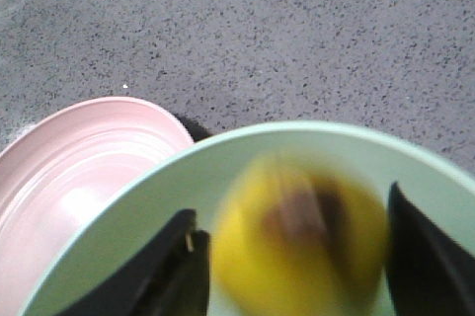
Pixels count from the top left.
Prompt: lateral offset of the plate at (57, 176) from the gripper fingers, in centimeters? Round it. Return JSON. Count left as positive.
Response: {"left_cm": 16}

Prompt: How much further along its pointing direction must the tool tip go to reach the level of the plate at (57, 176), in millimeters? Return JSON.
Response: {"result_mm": 199}

